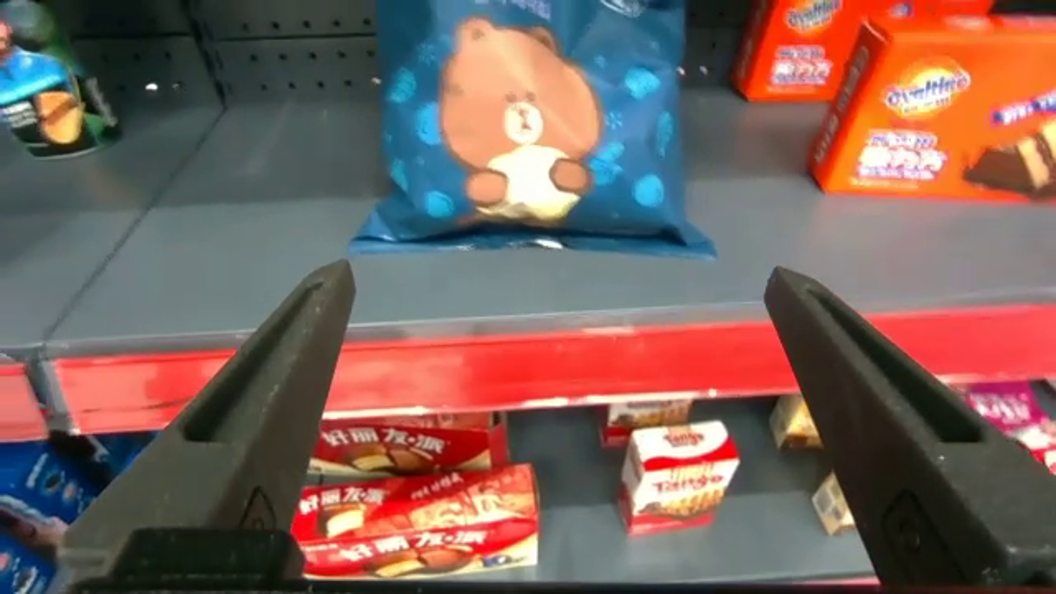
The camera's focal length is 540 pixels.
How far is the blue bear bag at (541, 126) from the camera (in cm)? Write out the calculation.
Physical size ≈ 15.5 cm
Edges: (383, 125), (678, 128)
Size in the image = √((678 - 383)² + (128 - 125)²) = 295 px
Depth = focal length · physical size / size in the image = 540 · 15.5 / 295 = 28.4 cm
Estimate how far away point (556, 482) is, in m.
0.616
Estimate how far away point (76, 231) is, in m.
0.333
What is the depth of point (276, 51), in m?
0.450
